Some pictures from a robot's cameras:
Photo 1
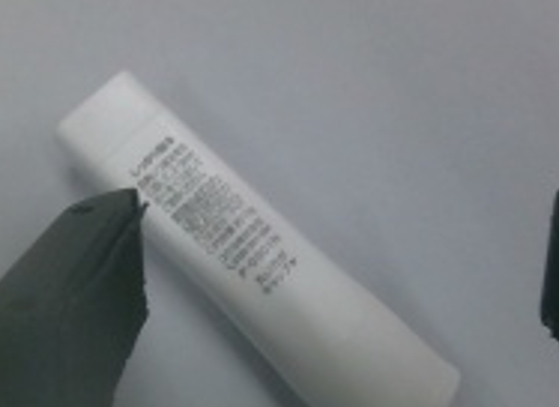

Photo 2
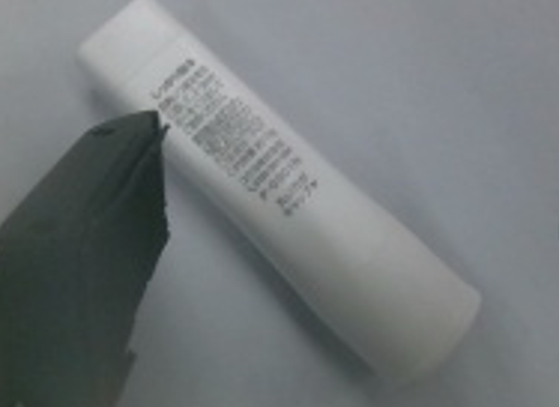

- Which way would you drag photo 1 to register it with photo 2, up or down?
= up
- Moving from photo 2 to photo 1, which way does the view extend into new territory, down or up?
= up
